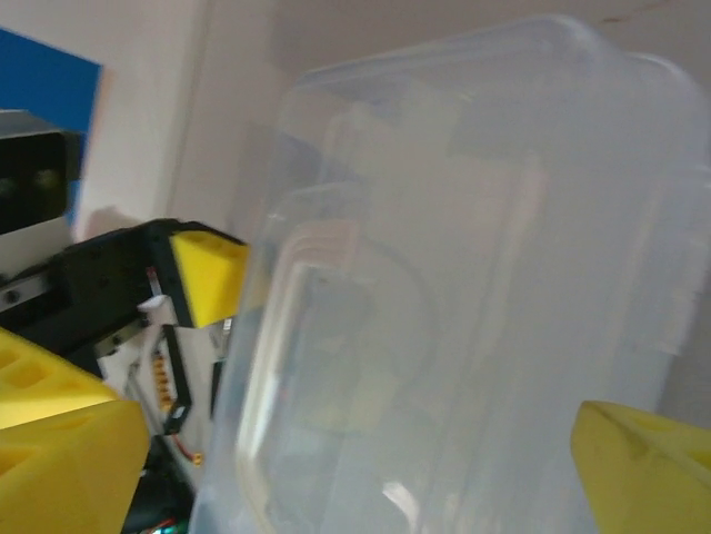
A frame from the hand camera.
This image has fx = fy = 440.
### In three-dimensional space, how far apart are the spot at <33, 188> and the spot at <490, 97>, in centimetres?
About 23.8 centimeters.

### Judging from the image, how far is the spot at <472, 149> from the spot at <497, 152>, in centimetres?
About 1.8 centimeters.

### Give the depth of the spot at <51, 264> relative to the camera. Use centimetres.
About 20.6 centimeters.

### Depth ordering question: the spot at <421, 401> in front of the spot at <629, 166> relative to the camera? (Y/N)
N.

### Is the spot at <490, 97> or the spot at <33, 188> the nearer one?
The spot at <33, 188>.

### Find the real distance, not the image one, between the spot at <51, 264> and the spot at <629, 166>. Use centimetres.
About 27.1 centimeters.

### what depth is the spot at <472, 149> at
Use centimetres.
About 26.0 centimeters.

